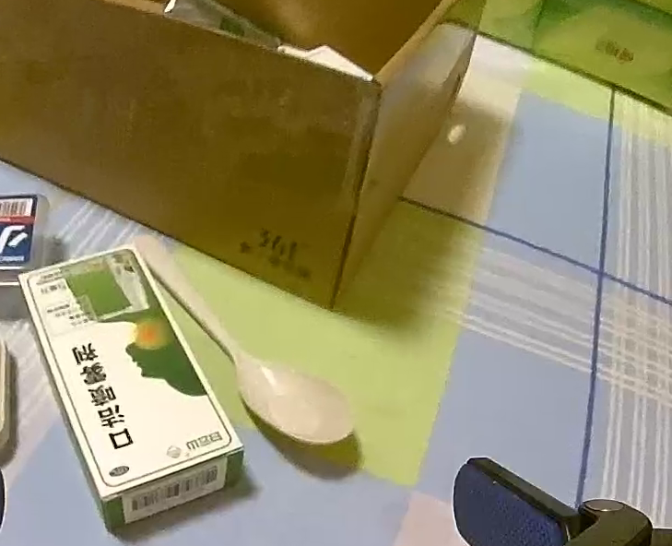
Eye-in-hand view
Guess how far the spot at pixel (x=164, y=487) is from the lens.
Roughly 24.4 cm
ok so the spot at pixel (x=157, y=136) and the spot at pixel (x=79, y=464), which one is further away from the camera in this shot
The spot at pixel (x=157, y=136)
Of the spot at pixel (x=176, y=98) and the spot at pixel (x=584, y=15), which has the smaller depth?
The spot at pixel (x=176, y=98)
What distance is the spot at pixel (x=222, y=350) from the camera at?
Roughly 32.1 cm
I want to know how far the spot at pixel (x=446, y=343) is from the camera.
Roughly 34.8 cm
